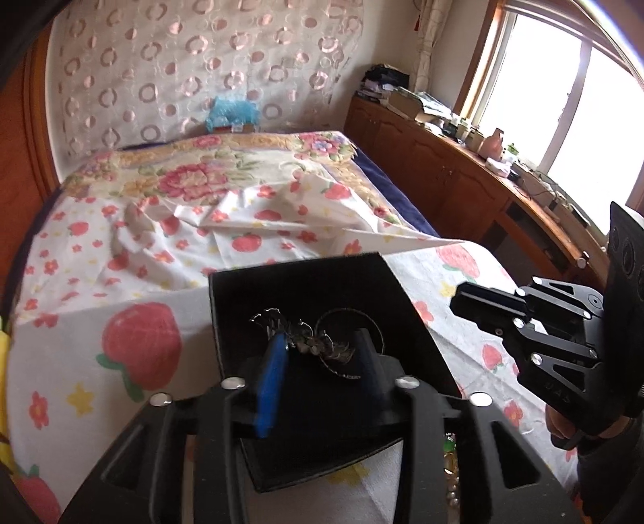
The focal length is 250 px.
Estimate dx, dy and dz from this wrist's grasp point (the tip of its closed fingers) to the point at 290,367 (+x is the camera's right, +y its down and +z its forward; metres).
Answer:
(-0.023, 0.033, 0.039)

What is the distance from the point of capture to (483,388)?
0.615ft

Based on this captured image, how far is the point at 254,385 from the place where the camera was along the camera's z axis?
0.08m

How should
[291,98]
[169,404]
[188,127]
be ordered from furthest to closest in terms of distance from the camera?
[291,98] > [188,127] > [169,404]

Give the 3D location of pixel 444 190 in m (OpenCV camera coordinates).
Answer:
(0.713, -0.485, 1.260)

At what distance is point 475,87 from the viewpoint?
115.0 cm

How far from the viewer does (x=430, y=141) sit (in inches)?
48.87

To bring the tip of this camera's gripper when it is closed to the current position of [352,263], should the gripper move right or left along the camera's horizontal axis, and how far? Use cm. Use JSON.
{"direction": "right", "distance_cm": 2.3}

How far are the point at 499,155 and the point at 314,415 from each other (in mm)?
1641

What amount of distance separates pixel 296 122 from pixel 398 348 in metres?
1.99

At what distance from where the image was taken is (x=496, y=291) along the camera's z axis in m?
0.14

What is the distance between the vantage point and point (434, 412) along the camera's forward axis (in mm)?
60

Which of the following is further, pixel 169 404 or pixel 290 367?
pixel 290 367

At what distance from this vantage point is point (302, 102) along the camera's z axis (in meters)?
1.58

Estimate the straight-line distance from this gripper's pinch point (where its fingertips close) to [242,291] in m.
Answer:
0.06

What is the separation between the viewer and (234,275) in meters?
0.15

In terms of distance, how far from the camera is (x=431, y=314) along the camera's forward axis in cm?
23.5

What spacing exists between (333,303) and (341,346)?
34 millimetres

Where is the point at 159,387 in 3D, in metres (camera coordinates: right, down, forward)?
(-0.116, 0.081, 0.136)

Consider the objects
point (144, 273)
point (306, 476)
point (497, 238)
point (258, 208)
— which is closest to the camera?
point (306, 476)

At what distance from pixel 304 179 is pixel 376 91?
58.31 inches

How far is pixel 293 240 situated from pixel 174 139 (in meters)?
1.55

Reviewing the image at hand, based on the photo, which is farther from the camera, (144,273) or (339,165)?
(339,165)

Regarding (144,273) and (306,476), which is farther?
(144,273)

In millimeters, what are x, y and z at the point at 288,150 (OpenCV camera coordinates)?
(-153, -571, 1042)

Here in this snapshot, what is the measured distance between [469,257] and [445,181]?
3.784 ft

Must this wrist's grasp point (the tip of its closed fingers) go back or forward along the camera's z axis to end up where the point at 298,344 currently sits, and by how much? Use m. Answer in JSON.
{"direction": "forward", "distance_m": 0.048}
